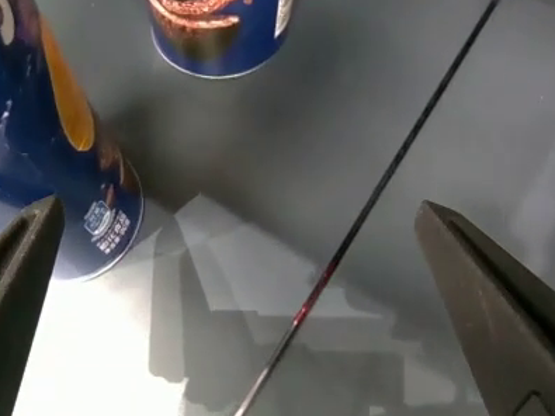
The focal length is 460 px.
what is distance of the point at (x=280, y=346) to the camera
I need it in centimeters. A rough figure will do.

19 cm

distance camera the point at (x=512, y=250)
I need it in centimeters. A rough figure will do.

21 cm

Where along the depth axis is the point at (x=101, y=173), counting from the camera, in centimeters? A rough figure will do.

15 cm

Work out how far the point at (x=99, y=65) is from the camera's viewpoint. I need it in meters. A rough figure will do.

0.23 m

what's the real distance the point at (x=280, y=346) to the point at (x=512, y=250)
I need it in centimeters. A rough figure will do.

11 cm

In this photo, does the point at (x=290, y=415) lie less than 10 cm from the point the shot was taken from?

nope

